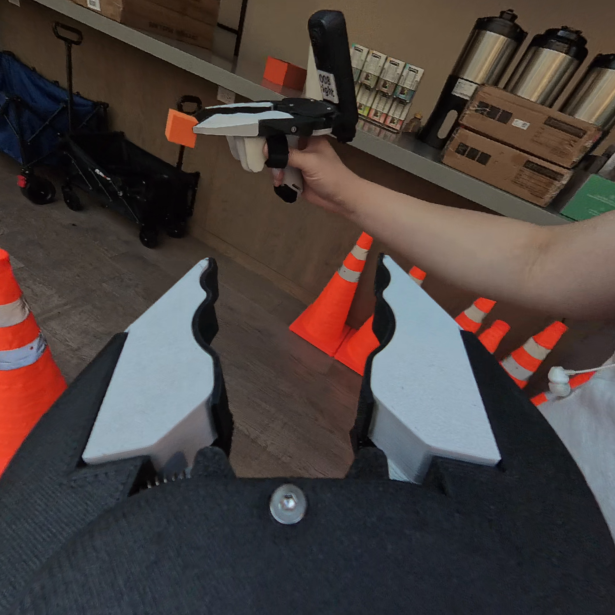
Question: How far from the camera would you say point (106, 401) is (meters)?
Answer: 0.071 meters.

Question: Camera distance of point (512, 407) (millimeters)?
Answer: 72 millimeters.

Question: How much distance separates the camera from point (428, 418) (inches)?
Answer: 2.7 inches.

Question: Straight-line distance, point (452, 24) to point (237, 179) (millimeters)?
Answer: 2498 millimeters.

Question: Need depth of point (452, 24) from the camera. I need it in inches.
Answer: 101.8 inches.

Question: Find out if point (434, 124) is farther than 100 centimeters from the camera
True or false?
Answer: True.

